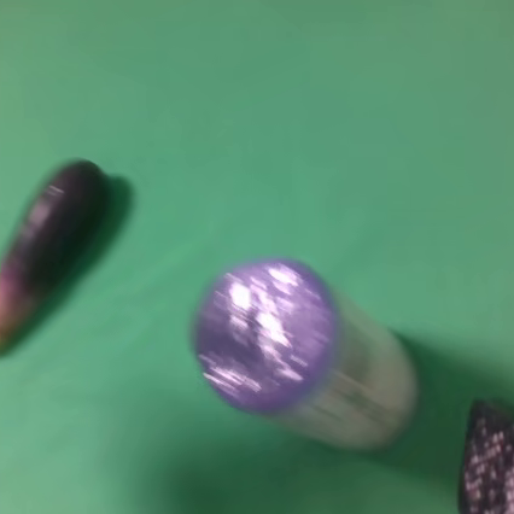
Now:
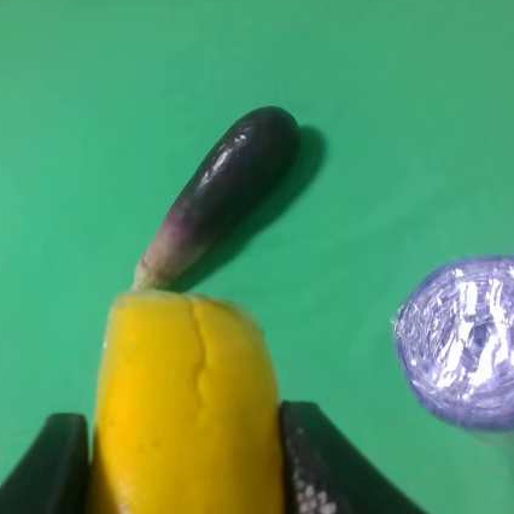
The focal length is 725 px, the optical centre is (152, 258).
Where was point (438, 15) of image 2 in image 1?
[212, 70]
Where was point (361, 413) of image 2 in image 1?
[188, 427]
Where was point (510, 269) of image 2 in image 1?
[270, 268]
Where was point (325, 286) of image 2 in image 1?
[146, 317]
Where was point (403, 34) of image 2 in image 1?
[186, 89]
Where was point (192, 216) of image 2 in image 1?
[19, 269]
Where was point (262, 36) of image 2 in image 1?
[68, 99]
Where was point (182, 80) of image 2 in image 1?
out of view
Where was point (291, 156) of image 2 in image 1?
[104, 203]
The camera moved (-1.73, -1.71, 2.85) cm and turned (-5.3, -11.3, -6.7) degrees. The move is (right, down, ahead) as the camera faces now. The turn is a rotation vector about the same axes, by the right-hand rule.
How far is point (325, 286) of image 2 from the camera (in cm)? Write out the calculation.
In image 1: (146, 317)
Lens distortion: small
With the camera's turn undone = (146, 317) rotated by (5.3, 11.3, 6.7) degrees = (287, 258)
Shift in x = 287 - 325 = -38 px
Pixels from centre = 287 - 152 = 135 px
Depth = (focal length * move right - pixels from centre * move ahead) / shift = (725 * (-1.73) - 135 * 2.85) / (-38) = (-1254.25 - 384.75) / (-38) = -1639 / (-38) = 43.1 cm
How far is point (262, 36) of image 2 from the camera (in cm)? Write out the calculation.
In image 1: (68, 99)
Lens distortion: small
With the camera's turn undone = (68, 99) rotated by (5.3, 11.3, 6.7) degrees = (235, 27)
Shift in x = 235 - 262 = -27 px
Pixels from centre = 235 - 152 = 83 px
Depth = (focal length * move right - pixels from centre * move ahead) / shift = (725 * (-1.73) - 83 * 2.85) / (-27) = (-1254.25 - 236.55) / (-27) = -1490.8 / (-27) = 55.2 cm
